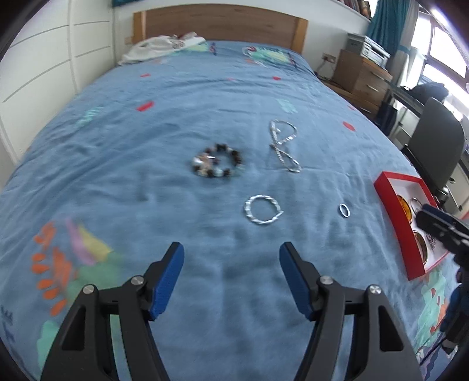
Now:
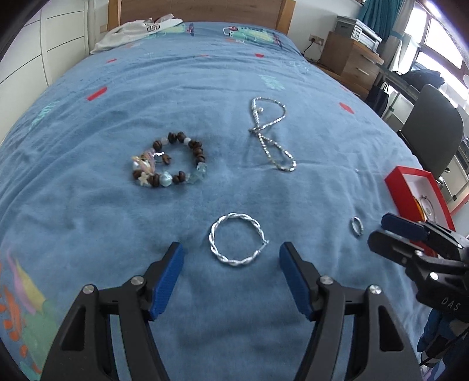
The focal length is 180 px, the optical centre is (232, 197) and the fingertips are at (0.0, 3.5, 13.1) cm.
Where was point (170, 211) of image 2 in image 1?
[221, 191]
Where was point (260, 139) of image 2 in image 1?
[277, 151]
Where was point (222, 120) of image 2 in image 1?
[250, 137]
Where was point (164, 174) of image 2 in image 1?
[216, 169]
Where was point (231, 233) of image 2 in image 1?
[259, 206]
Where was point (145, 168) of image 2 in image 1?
[202, 164]
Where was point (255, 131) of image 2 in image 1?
[273, 145]
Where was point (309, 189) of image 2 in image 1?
[309, 184]
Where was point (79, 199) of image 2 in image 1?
[152, 181]
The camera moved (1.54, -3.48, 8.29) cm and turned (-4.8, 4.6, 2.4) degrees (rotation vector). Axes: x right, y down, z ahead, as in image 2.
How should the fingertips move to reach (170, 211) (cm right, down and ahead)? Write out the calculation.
Same point in image 1: (221, 191)
Lens distortion: small
With the camera's turn undone = (221, 191) rotated by (4.8, -4.6, -2.4) degrees = (206, 176)
Disparity in x = 206 - 170 = 36 px
Pixels from centre = 206 - 232 = -26 px
Depth = (focal length * move right - pixels from centre * move ahead) / disparity = (180 * 1.54 - (-26) * 8.29) / 36 = (277.2 - (-215.54)) / 36 = 492.74 / 36 = 13.7 cm
Right of the camera: about -4.9 cm
Down from the camera: about 1.1 cm
Offset = (right, down, depth) - fingertips = (-4.9, 1.1, 13.7) - (0.0, 3.5, 13.1) = (-4.9, -2.4, 0.6) cm
Would closing now pinch that exact spot? no
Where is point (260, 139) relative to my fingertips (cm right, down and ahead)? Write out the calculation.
Same point in image 1: (277, 151)
Lens distortion: small
With the camera's turn undone = (277, 151) rotated by (4.8, -4.6, -2.4) degrees = (261, 134)
Disparity in y = 134 - 139 = -5 px, too small to triangulate
Depth: about 18.5 cm
Right of the camera: about 3.0 cm
Down from the camera: about -6.2 cm
Offset = (right, down, depth) - fingertips = (3.0, -6.2, 18.5) - (0.0, 3.5, 13.1) = (3.0, -9.7, 5.4) cm
Would closing now pinch that exact spot? no
